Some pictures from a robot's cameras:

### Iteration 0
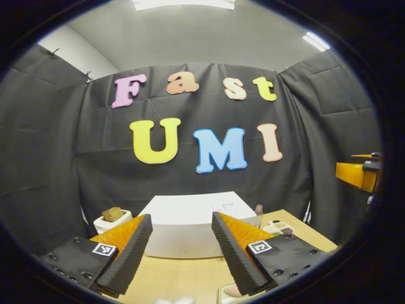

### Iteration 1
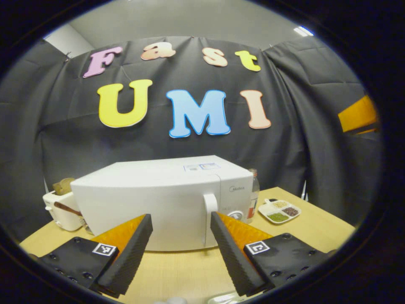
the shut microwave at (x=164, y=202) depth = 0.25 meters
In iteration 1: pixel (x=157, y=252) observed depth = 0.28 meters
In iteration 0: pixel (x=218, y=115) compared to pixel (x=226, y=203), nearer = pixel (x=226, y=203)
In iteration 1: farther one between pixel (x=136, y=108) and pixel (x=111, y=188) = pixel (x=136, y=108)
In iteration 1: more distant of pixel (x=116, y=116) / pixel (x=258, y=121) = pixel (x=258, y=121)
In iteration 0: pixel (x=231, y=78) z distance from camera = 1.00 meters
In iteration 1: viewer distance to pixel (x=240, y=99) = 0.81 meters
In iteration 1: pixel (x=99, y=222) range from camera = 0.22 meters
